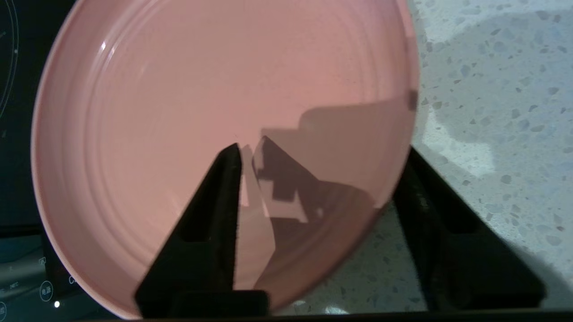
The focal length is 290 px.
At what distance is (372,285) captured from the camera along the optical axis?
0.12 meters

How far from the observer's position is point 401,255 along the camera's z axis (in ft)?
0.38

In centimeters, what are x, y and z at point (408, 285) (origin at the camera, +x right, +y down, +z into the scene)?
(4.7, 4.7, 11.3)

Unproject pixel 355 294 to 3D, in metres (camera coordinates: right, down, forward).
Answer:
(0.029, 0.054, 0.120)

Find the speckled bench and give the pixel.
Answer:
[492, 89]

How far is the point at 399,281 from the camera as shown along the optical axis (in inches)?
4.51

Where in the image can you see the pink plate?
(201, 89)

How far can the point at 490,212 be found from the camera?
0.351ft

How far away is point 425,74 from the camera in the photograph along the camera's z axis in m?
0.12

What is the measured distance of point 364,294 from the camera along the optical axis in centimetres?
11.9

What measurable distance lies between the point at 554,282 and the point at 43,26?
0.36 metres

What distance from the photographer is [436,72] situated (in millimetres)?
120

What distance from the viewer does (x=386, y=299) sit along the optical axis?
0.379ft
